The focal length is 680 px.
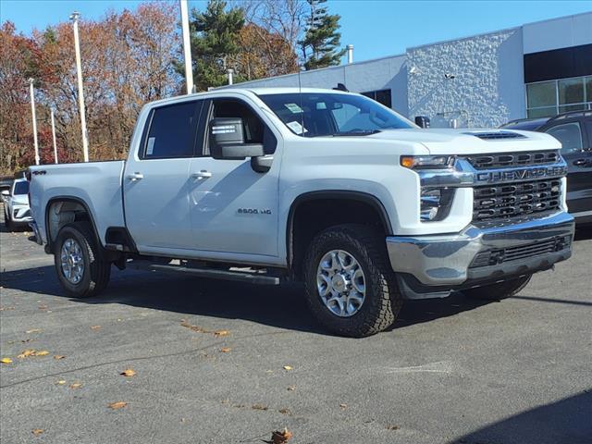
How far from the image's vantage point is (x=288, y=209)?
5.83 m

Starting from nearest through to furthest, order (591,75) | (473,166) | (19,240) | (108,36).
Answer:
(473,166) < (19,240) < (591,75) < (108,36)

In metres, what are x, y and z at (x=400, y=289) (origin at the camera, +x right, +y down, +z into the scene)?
(0.80, 0.52, 5.23)

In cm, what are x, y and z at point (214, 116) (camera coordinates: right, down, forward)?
(-82, -106, 685)

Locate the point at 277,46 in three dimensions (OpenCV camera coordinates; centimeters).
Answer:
(-138, -1276, 4981)

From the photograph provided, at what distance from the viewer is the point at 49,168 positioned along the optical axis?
872 cm

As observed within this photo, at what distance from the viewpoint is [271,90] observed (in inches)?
264

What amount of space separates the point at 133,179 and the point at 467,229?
12.6 ft

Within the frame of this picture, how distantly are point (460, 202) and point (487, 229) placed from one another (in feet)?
0.98

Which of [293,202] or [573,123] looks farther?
[573,123]

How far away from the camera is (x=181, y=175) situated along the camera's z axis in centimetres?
683

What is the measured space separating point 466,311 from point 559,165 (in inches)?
61.0

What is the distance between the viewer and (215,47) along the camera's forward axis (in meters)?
51.1

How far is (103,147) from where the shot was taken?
50594mm

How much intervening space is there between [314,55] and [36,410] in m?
51.2

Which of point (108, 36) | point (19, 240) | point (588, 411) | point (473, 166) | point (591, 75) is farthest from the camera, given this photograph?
point (108, 36)

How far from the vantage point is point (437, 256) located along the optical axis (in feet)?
16.3

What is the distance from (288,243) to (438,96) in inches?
1058

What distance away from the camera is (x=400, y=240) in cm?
508

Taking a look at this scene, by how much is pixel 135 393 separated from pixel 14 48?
5159cm

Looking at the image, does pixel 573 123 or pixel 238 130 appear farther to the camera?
pixel 573 123

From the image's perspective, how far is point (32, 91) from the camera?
4519cm

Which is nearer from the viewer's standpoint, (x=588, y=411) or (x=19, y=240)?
(x=588, y=411)
